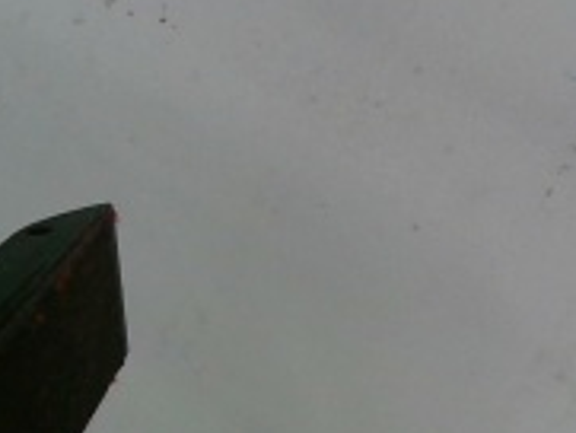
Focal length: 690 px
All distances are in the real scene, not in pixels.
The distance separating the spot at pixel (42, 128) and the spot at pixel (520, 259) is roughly 21.2 cm.
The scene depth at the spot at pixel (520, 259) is 29.5 cm.
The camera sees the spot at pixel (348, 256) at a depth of 30.2 cm.
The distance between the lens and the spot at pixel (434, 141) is 28.8 cm.
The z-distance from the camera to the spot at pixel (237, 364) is 31.8 cm.
